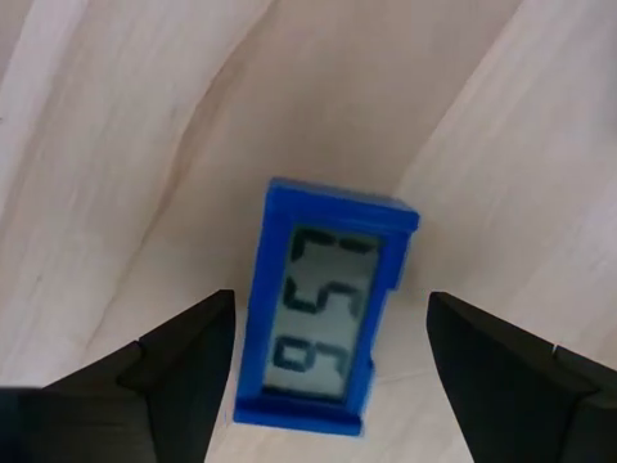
What's the camera depth reading for the surface at [63, 300]? I need it in m. Answer: 0.112
The surface at [438, 381] or the surface at [126, 142]: which one is nearer the camera? Answer: surface at [126, 142]
Length of the straight line joining the surface at [10, 140] and the surface at [544, 232]? I need it in m. Answer: 0.141
What's the distance to the surface at [544, 232] from the camera position? I need it in m. Answer: 0.116
Not the pixel distance, the real one: how far is the surface at [126, 142] from the surface at [63, 300]? I need it in m. Answer: 0.048
Please tell me the depth of the surface at [10, 140] as seen from the camera. I need it in m. Answer: 0.100
Can you tell if the surface at [18, 229] is more than 0.3 metres away from the camera? Reply YES or NO. Answer: NO.
